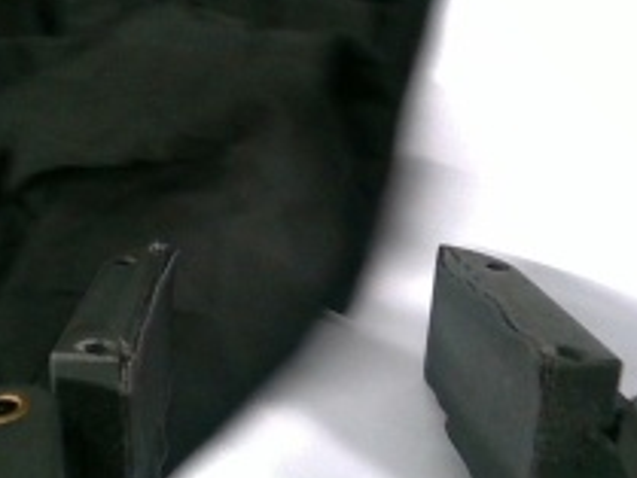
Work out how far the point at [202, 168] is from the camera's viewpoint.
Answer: Around 134 millimeters.
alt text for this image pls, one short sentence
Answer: A wrist camera view of two gripper fingers above crumpled fabric on a pale surface.
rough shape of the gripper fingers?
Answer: Blocky, with flat faces
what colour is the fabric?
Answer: Black or very dark grey
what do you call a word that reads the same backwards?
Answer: A palindrome
